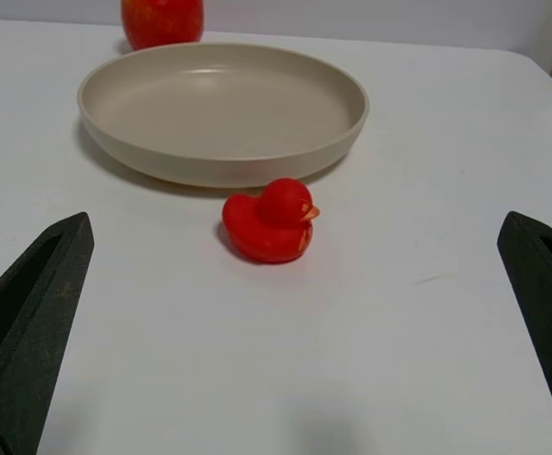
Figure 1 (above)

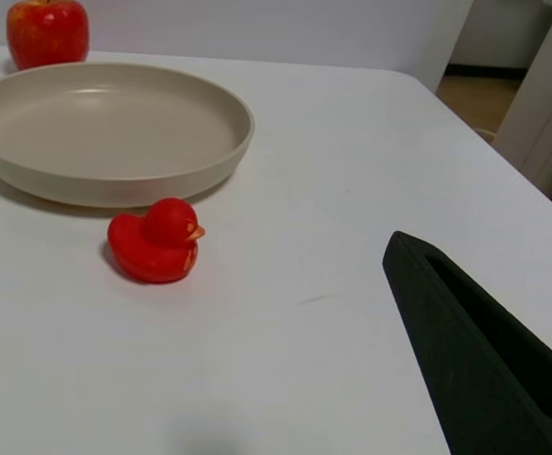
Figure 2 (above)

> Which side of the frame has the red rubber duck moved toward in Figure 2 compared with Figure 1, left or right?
Left.
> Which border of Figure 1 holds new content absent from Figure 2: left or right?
Left.
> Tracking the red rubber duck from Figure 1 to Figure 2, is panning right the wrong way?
Yes.
